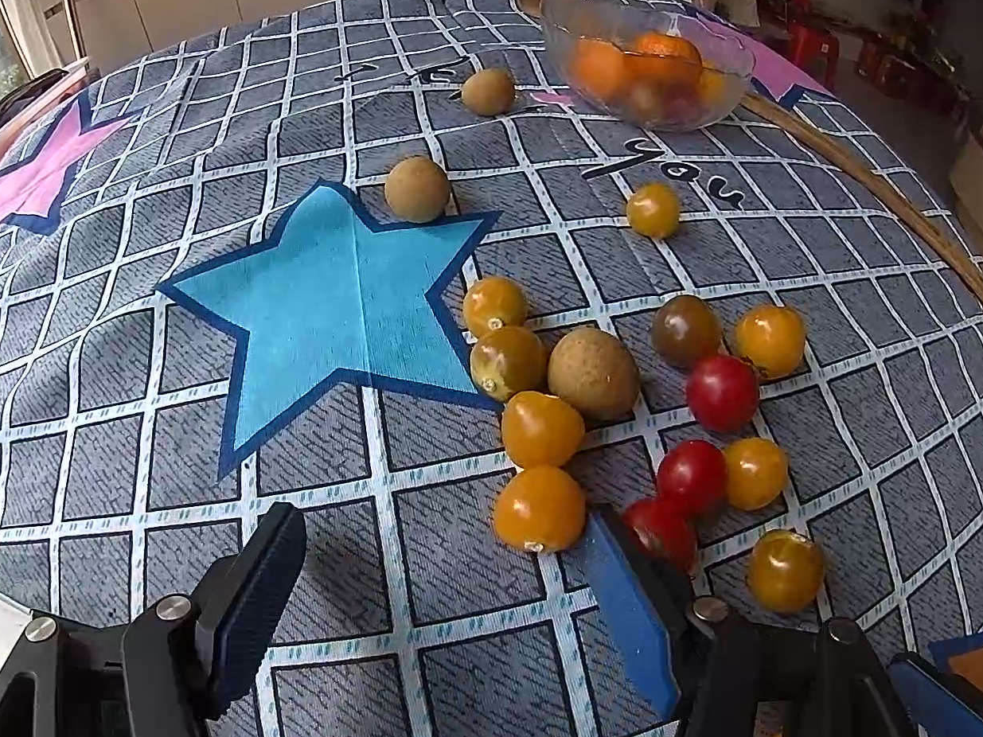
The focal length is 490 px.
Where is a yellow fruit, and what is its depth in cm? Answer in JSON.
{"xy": [537, 508], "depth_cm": 11.0}
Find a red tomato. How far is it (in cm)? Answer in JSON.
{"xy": [661, 530], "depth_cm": 10.4}
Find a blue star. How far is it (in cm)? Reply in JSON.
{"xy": [339, 308], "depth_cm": 16.6}
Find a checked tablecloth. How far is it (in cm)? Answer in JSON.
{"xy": [115, 395], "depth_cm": 15.3}
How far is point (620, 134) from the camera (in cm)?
22.0
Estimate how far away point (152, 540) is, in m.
0.124
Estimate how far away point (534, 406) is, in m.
0.123
